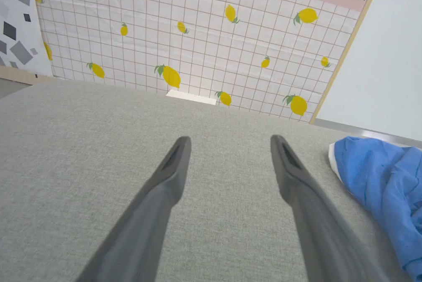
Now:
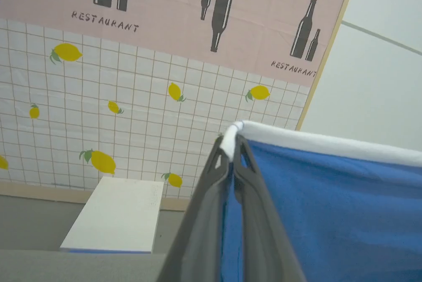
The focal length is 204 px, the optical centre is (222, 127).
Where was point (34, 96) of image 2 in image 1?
[124, 16]
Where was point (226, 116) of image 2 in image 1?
[274, 39]
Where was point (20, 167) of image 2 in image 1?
[112, 77]
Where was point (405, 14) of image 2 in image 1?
out of view
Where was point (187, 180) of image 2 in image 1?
[235, 100]
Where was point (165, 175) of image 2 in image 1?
[218, 93]
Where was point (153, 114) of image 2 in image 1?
[212, 34]
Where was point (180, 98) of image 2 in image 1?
[235, 20]
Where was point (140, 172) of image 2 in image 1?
[198, 88]
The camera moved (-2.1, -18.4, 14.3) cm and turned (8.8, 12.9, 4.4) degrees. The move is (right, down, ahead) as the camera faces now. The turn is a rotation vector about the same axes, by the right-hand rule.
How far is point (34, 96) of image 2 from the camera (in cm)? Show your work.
In image 1: (124, 16)
Lens distortion: too large to triangulate
Depth by eye ≈ 58.7 cm
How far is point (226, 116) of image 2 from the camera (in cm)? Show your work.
In image 1: (274, 39)
Lens distortion: small
Without the rotation = (274, 39) rotated by (-8.8, -12.9, -4.4) degrees = (220, 74)
Shift in y = 74 - 116 = -42 px
Pixels from centre = 74 - 127 = -53 px
Depth = (focal length · move down - pixels from centre · move ahead) / shift = (204 · (-18.4) - (-53) · 14.3) / (-42) = (-3753.6 - (-757.9)) / (-42) = -2995.7 / (-42) = 71.3 cm
